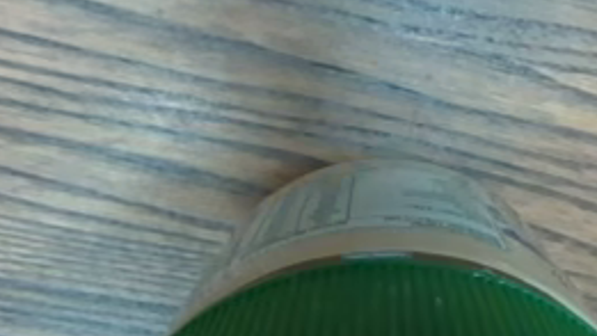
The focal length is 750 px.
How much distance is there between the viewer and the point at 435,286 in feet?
0.229

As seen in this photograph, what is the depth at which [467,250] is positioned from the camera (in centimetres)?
8.2

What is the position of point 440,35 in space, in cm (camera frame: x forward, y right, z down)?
(17.3, 3.3, -3.0)

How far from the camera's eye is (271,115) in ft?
0.573

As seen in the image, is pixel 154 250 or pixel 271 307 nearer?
pixel 271 307

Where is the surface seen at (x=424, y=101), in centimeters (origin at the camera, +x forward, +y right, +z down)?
(17.5, 3.0, -1.5)

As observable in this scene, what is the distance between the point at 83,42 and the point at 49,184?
0.033m

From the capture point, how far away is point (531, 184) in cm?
17.8

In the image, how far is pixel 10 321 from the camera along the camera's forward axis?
181 millimetres

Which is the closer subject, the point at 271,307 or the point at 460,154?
the point at 271,307

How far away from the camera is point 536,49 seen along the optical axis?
174 millimetres

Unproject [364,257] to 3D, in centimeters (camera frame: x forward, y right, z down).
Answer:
(7.7, 0.7, 0.9)

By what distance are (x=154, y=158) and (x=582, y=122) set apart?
10.2 cm

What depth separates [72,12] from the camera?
0.171 metres

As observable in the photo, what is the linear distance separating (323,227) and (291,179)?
0.282 ft

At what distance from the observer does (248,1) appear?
171mm

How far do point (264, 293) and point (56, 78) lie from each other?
11.5 centimetres

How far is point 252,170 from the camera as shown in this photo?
0.176m

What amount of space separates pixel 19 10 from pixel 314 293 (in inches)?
4.95
